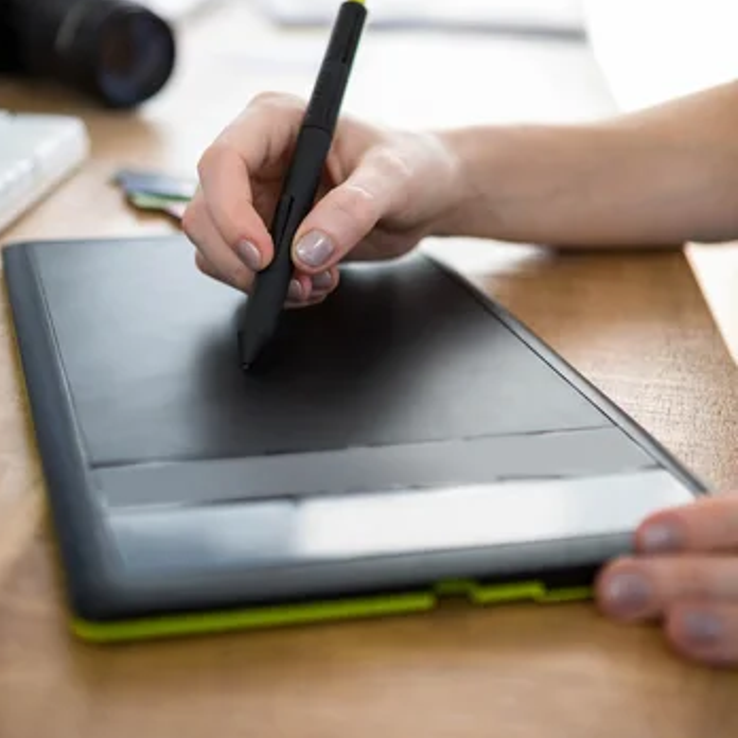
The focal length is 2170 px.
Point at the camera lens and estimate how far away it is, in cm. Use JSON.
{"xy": [92, 39], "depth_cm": 98.9}
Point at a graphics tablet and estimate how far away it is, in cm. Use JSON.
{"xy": [310, 448], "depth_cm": 63.9}
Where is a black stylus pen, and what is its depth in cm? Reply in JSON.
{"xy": [302, 179], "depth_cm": 74.5}
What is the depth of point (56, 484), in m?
0.61
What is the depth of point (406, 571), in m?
0.58
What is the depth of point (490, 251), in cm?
85.9
